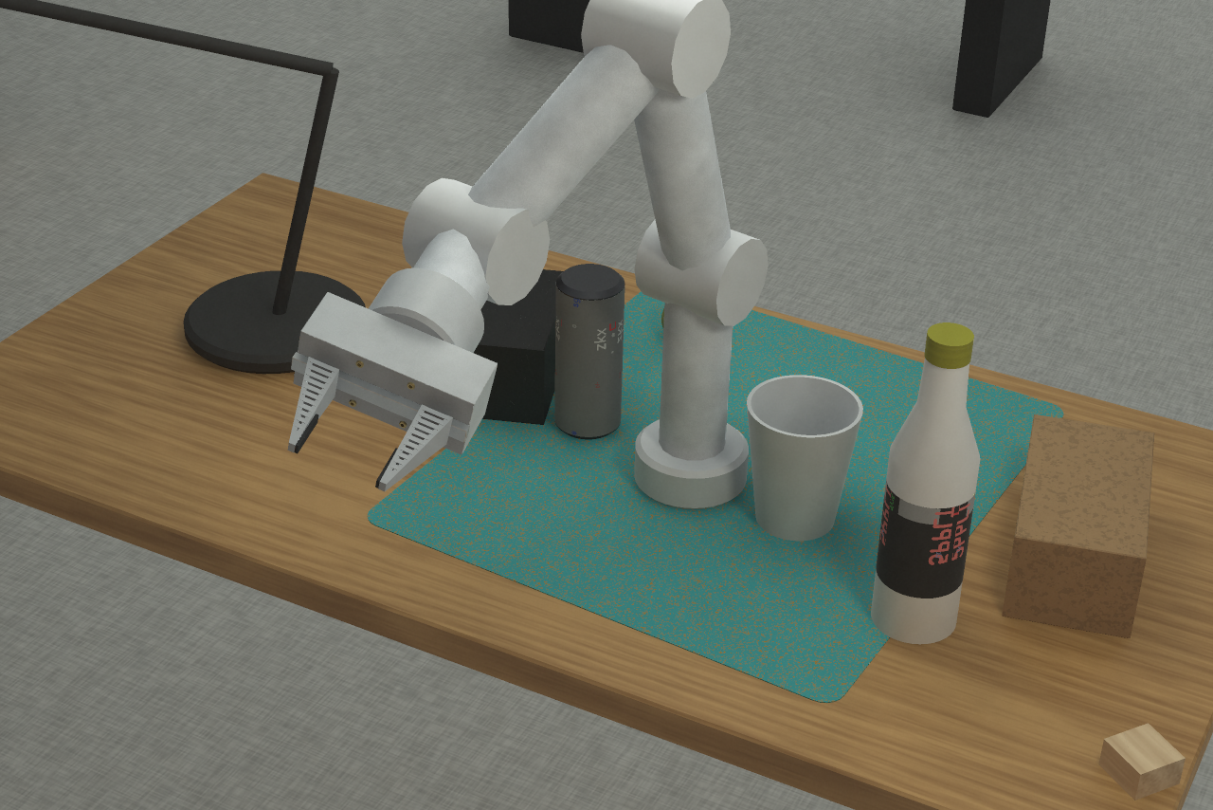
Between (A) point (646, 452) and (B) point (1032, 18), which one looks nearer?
(A) point (646, 452)

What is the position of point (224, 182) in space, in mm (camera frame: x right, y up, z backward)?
(-745, 433, -3946)

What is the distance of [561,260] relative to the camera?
1.860 meters

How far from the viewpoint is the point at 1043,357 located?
3.455 metres

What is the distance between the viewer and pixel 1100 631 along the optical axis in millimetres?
1415

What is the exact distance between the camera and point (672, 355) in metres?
1.486

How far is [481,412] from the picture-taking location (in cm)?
125.8

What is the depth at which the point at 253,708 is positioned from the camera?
8.716ft

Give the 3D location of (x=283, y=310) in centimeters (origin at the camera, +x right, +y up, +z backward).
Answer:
(-27.5, 8.0, -172.9)

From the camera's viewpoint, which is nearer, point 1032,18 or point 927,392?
point 927,392

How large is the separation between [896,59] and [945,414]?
333.9 cm

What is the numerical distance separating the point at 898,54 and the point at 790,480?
3.250m

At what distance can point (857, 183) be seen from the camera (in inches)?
157.58

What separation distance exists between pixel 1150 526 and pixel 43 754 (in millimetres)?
1577

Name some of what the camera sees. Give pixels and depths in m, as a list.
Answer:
- block (1141, 761): 1.276 m
- box (1081, 526): 1.404 m

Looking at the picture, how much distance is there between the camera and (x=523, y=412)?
1.621 meters

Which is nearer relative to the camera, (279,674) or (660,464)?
(660,464)

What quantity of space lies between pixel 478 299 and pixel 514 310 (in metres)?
0.346
